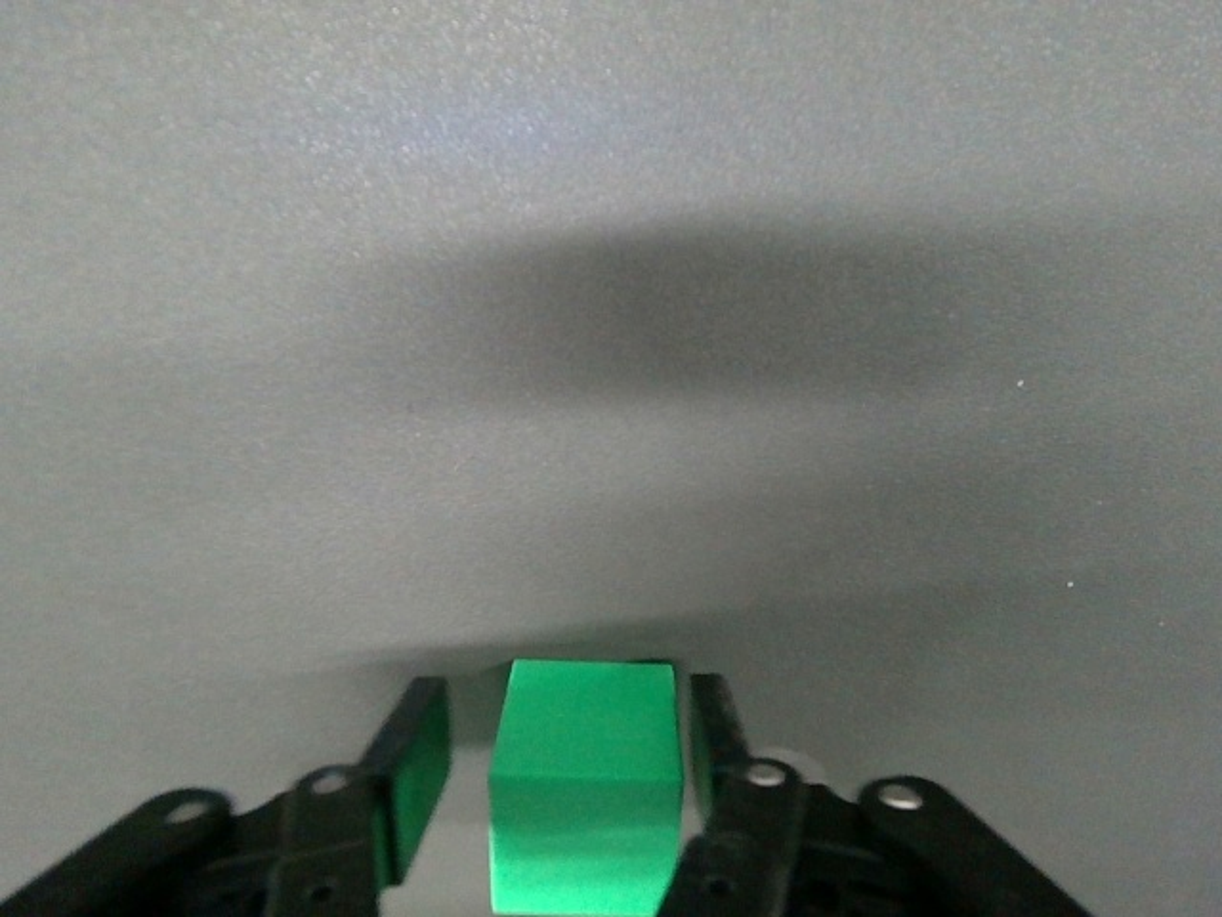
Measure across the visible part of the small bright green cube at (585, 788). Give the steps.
Actual size ≈ 3.4 cm
Edge pixels: (489, 788), (682, 788)
Apparent size = 682 − 489 = 193 px
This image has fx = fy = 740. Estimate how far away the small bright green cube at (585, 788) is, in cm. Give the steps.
Distance = focal length × actual size / apparent size = 740 × 3.4 / 193 = 13.0 cm
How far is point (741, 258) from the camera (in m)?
0.131
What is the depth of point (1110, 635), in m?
0.156
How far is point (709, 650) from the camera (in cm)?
15.9
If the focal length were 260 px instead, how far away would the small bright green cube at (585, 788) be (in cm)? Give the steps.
Distance = focal length × actual size / apparent size = 260 × 3.4 / 193 = 4.6 cm
